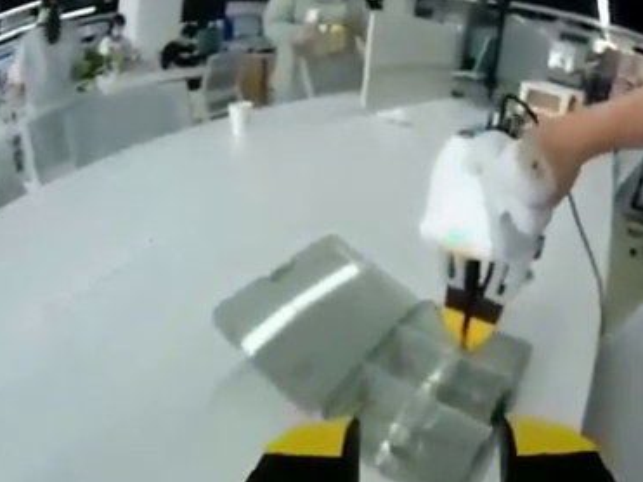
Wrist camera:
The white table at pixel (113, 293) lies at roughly forty-three centimetres from the camera.
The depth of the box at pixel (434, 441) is twenty-four centimetres.
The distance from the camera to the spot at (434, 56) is one hundred thirty-nine centimetres.
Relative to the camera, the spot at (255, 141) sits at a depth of ninety-six centimetres.
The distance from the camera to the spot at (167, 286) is forty-four centimetres.
